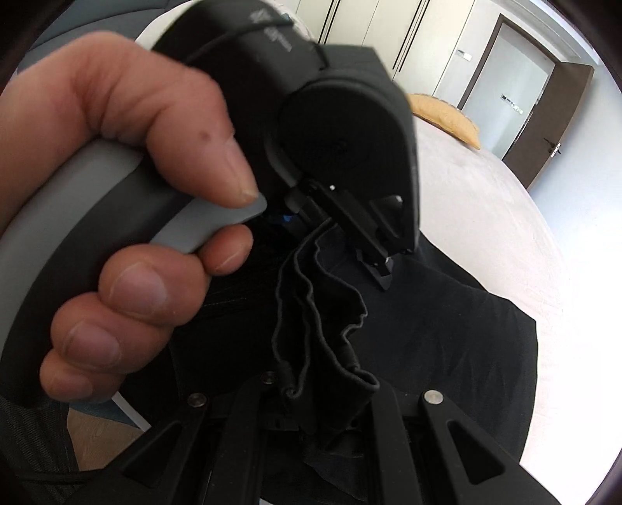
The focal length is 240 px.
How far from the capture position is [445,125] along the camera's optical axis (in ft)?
2.443

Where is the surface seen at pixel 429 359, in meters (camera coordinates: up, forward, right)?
(-0.063, 0.143, 0.081)

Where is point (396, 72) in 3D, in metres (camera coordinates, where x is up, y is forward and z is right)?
(1.737, 1.476, 0.747)

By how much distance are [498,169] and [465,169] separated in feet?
1.666

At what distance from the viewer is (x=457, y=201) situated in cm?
38.7

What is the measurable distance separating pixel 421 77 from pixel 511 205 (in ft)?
5.844

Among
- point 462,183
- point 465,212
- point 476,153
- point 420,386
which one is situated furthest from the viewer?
point 476,153

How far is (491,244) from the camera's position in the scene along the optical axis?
33.5cm

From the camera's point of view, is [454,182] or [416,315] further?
[454,182]

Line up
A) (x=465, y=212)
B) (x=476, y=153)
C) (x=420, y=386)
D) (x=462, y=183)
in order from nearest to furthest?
(x=420, y=386), (x=465, y=212), (x=462, y=183), (x=476, y=153)

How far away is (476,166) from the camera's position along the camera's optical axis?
62.4 cm

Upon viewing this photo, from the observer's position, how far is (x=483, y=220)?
1.245 feet

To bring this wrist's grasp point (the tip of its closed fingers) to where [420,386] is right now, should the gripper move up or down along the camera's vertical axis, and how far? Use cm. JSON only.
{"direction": "down", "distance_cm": 4.2}

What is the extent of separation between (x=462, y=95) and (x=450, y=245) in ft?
8.691

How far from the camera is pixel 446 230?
0.314m

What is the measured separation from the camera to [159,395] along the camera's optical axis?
117mm

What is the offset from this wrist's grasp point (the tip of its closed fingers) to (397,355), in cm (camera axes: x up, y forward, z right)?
(-2.2, 1.6, 5.6)

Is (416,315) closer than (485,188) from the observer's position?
Yes

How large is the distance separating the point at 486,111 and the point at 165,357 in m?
3.862

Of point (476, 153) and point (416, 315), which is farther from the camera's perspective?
point (476, 153)

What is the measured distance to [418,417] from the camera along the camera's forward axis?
6.4 centimetres

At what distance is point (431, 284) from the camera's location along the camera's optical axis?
17.5cm

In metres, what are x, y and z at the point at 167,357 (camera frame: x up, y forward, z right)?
(-0.060, 0.132, -0.098)

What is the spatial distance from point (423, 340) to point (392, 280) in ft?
0.177

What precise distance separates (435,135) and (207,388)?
93.4 cm

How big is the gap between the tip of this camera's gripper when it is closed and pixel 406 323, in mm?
73
